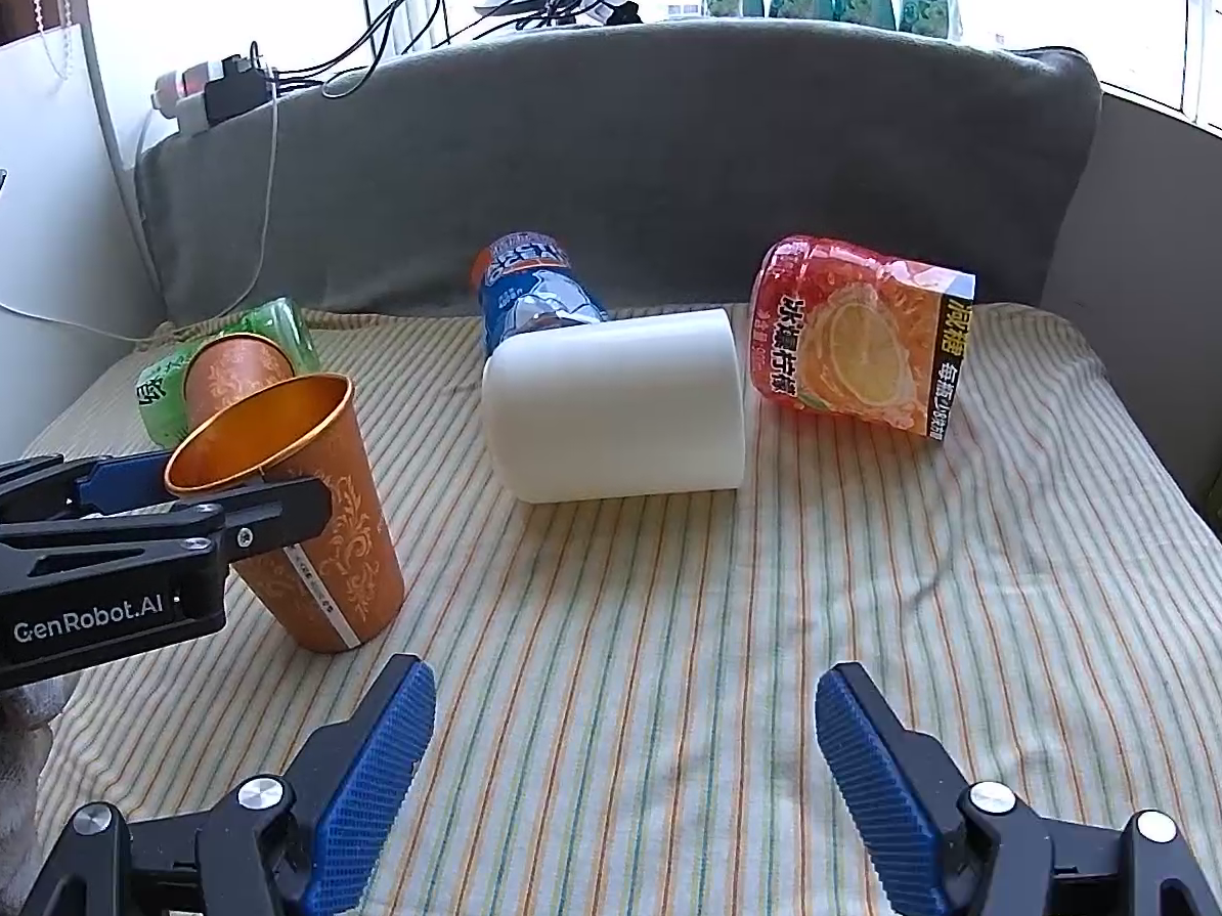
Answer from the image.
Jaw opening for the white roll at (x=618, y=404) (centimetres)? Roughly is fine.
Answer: Somewhere near 7 centimetres.
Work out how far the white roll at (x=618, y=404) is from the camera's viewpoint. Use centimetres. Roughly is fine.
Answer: About 23 centimetres.
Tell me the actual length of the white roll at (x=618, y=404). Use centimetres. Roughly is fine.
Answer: 10 centimetres, roughly.
